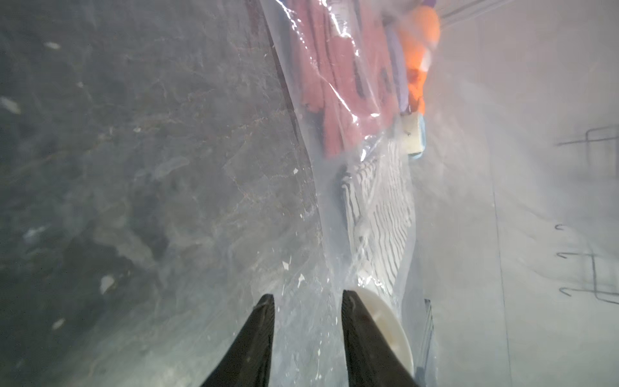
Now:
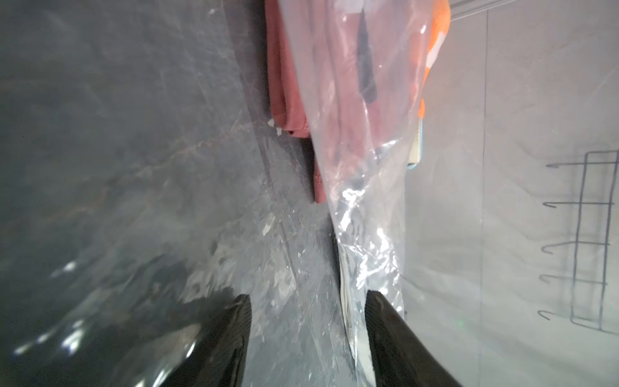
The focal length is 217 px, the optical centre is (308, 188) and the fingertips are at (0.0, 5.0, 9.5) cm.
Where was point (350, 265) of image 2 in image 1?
[354, 210]
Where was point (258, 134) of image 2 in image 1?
[291, 116]
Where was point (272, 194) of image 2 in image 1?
[300, 150]
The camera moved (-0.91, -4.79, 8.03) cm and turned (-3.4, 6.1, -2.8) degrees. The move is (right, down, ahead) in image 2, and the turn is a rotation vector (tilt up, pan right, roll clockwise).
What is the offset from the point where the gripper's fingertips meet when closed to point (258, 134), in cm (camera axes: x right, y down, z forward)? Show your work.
Match in image 1: (291, 116)
Lens distortion: small, but non-square pixels can throw off triangulation
Depth ~ 10.8 cm
Right of the camera ~ -2.5 cm
Down from the camera ~ -2.5 cm
Offset = (right, down, depth) - fingertips = (-2.5, -2.5, 10.8) - (0.0, 5.0, 9.5) = (-2.5, -7.5, 1.3) cm
Between the fingers? no
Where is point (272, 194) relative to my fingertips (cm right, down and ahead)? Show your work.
Match in image 1: (300, 150)
Lens distortion: small, but non-square pixels can throw off triangulation
Depth ~ 11.7 cm
Right of the camera = (x - centre x) * depth / focal length = (272 - 308) * 11.7 / 217 = -1.9 cm
Down from the camera = (y - centre y) * depth / focal length = (194 - 188) * 11.7 / 217 = 0.3 cm
Offset = (right, down, depth) - fingertips = (-1.9, 0.3, 11.7) - (0.0, 5.0, 9.5) = (-1.9, -4.7, 2.2) cm
Between the fingers? no
